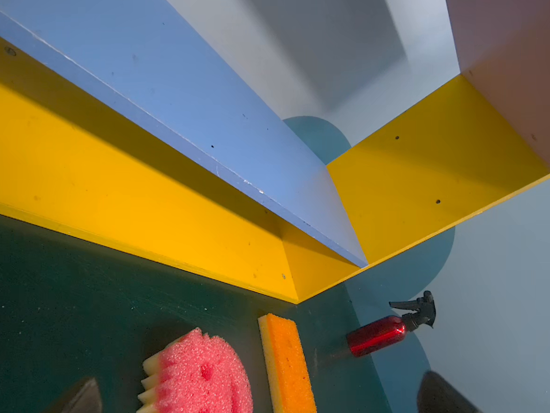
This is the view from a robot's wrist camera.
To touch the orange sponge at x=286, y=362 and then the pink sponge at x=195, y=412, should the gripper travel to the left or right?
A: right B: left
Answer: B
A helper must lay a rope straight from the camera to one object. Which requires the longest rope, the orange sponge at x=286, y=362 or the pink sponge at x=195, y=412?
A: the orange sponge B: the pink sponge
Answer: A
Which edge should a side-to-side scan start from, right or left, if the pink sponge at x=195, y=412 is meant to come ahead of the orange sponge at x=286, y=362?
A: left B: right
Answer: A
